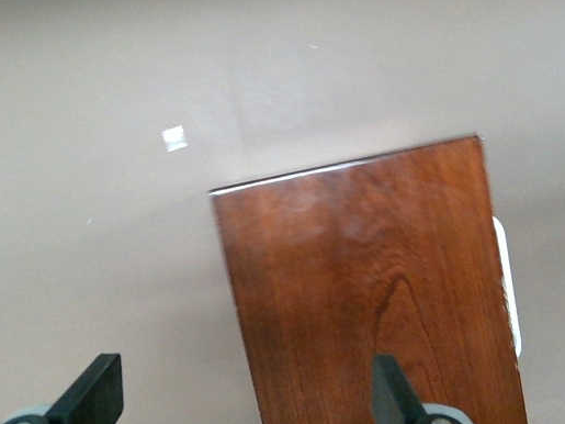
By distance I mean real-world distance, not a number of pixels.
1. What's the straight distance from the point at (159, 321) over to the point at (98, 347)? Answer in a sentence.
The estimated distance from the point at (98, 347) to the point at (159, 321) is 3.8 inches.
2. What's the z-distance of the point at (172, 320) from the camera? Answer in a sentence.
In camera coordinates, the point at (172, 320) has a depth of 23.9 inches.
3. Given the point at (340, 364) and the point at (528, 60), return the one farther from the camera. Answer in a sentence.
Of the point at (340, 364) and the point at (528, 60), the one with the larger depth is the point at (528, 60).
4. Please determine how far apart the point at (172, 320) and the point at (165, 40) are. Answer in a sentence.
distance from the point at (172, 320) to the point at (165, 40) is roughly 15.4 inches
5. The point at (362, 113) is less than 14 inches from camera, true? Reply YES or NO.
NO
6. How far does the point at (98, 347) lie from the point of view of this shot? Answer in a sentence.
The camera sees the point at (98, 347) at a depth of 23.9 inches.
